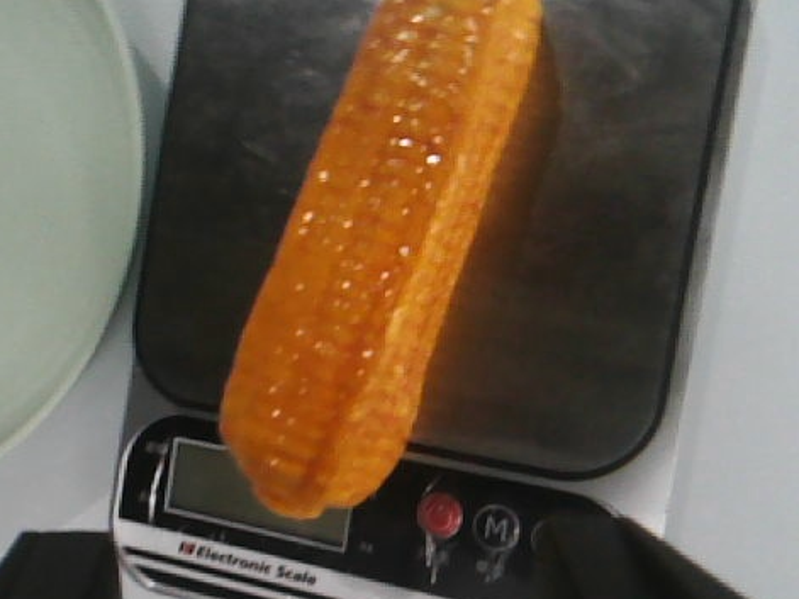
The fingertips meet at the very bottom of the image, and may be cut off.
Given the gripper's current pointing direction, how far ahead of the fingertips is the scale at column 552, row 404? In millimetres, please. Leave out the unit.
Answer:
84
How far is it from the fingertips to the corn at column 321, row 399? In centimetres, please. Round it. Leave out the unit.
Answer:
6
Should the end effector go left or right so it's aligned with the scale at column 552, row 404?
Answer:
right
